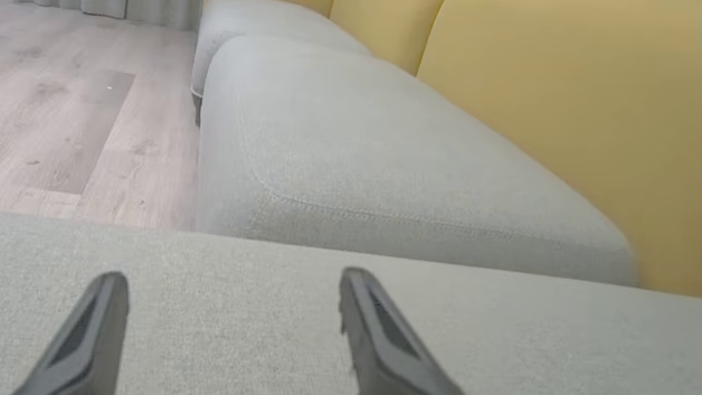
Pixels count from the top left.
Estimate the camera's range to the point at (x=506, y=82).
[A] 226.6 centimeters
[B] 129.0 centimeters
B

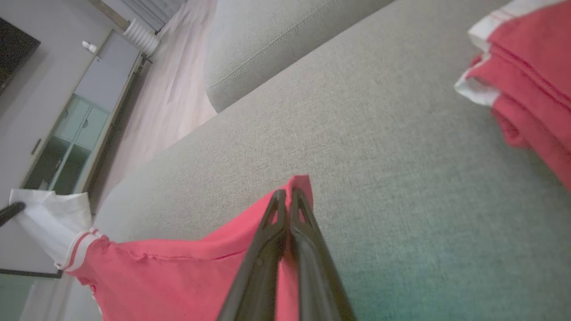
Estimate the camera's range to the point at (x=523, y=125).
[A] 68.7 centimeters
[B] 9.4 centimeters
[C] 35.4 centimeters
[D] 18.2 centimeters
B

